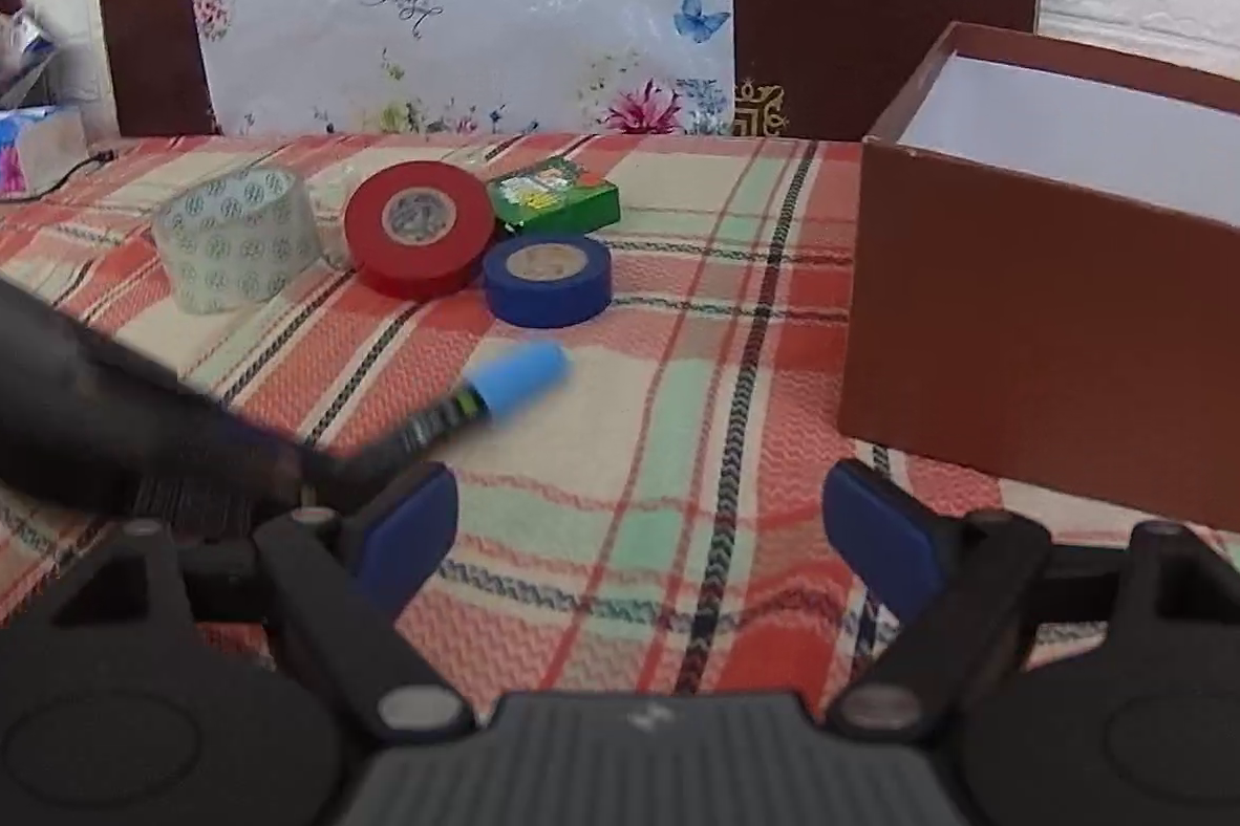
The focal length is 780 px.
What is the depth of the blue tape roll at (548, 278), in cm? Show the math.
Real size ≈ 5.5 cm
Opposite edges: (480, 281), (613, 281)
Apparent size = 613 - 480 = 133 px
Depth = focal length × real size / apparent size = 780 × 5.5 / 133 = 32.3 cm
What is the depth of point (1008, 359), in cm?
20.5
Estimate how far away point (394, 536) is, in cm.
10.4
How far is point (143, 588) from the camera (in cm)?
7.1
